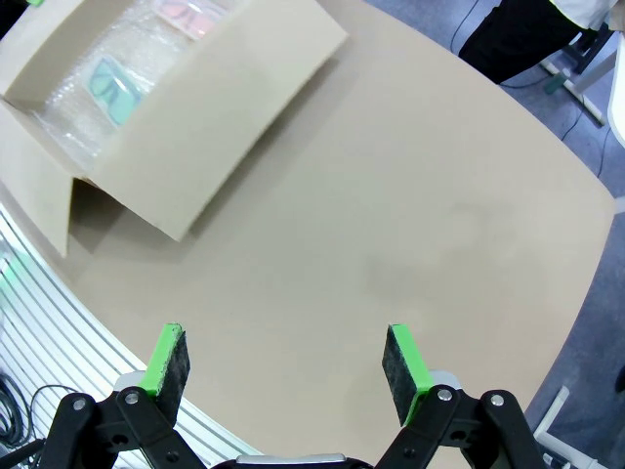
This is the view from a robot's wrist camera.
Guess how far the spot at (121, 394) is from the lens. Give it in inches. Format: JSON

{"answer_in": 3.3}

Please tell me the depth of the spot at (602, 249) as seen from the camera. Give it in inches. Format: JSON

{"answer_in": 16.3}

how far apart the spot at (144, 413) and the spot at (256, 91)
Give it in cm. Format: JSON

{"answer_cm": 33.2}

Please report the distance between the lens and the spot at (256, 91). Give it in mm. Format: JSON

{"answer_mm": 343}

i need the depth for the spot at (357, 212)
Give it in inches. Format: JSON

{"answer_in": 16.2}

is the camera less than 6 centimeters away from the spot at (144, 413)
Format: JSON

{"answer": false}

